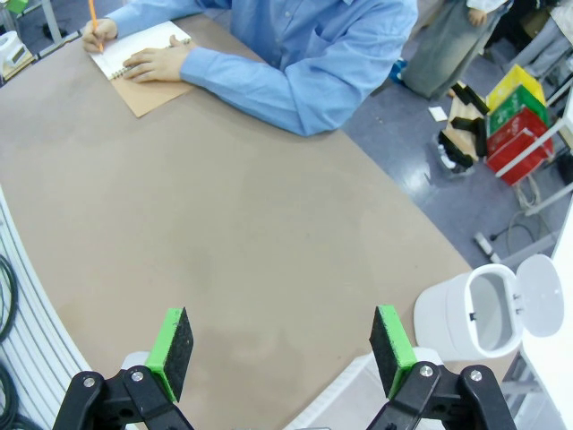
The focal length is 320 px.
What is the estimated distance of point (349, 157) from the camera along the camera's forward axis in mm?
590

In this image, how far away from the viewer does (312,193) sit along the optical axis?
1.791 feet

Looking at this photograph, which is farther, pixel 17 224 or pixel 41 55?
pixel 41 55

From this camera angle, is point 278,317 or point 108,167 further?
point 108,167

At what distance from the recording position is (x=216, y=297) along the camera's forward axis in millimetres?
453

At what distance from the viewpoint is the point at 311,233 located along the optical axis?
51.8 centimetres

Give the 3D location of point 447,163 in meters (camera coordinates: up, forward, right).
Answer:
(0.347, 1.727, 0.942)

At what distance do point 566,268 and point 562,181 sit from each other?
2.27 meters

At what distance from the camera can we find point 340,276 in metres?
0.50

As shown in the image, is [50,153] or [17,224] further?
[50,153]

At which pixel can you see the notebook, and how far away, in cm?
(134, 46), 60.5 cm

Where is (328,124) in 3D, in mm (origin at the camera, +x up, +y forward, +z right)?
(179, 569, 76)

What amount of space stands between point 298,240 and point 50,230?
1.354 ft

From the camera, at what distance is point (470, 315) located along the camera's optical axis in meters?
0.37

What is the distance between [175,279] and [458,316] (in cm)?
40.0

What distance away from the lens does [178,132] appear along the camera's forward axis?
1.783 feet

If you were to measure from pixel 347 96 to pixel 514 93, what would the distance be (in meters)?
2.11

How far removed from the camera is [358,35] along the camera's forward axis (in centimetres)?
49.7
